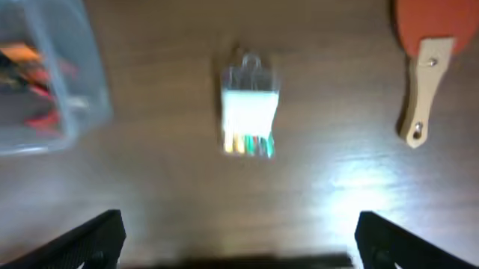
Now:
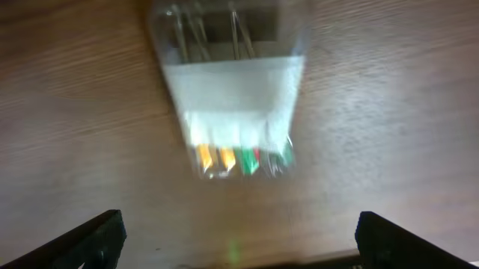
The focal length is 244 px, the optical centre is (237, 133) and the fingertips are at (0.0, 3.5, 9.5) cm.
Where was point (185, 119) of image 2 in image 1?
[225, 116]
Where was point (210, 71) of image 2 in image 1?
[240, 94]
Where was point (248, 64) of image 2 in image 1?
[255, 93]
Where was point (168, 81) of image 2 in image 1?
[221, 95]
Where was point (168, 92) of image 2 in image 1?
[219, 100]
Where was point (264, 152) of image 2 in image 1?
[258, 137]
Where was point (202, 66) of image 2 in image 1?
[237, 91]
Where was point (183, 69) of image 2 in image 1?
[229, 91]
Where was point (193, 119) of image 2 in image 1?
[228, 116]
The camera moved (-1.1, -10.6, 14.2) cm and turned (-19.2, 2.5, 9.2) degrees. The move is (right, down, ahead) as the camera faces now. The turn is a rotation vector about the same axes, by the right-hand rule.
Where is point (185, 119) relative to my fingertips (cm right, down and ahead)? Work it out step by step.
In image 1: (225, 116)
Lens distortion: small
With the camera's turn undone = (225, 116) rotated by (19.2, -2.5, -9.2) degrees = (203, 32)
Parallax in y = 32 - 119 = -87 px
Pixels from centre = 32 - 133 = -101 px
Depth = (focal length × move down - pixels from centre × move ahead) / parallax = (244 × (-10.6) - (-101) × 14.2) / (-87) = (-2586.4 - (-1434.2)) / (-87) = -1152.2 / (-87) = 13.2 cm
Right of the camera = (x - centre x) × depth / focal length = (185 - 237) × 13.2 / 244 = -2.8 cm
Down from the camera = (y - centre y) × depth / focal length = (119 - 133) × 13.2 / 244 = -0.8 cm
Offset = (right, down, depth) - fingertips = (-2.8, -0.8, 13.2) - (0.0, 3.5, 9.5) = (-2.8, -4.3, 3.7) cm
Between the fingers? no
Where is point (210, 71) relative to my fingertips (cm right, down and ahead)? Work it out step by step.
In image 1: (240, 94)
Lens distortion: small
With the camera's turn undone = (240, 94) rotated by (19.2, -2.5, -9.2) degrees = (215, 3)
Parallax in y = 3 - 71 = -68 px
Pixels from centre = 3 - 133 = -130 px
Depth = (focal length × move down - pixels from centre × move ahead) / parallax = (244 × (-10.6) - (-130) × 14.2) / (-68) = (-2586.4 - (-1846)) / (-68) = -740.4 / (-68) = 10.9 cm
Right of the camera = (x - centre x) × depth / focal length = (210 - 237) × 10.9 / 244 = -1.2 cm
Down from the camera = (y - centre y) × depth / focal length = (71 - 133) × 10.9 / 244 = -2.8 cm
Offset = (right, down, depth) - fingertips = (-1.2, -2.8, 10.9) - (0.0, 3.5, 9.5) = (-1.2, -6.3, 1.4) cm
Between the fingers? no
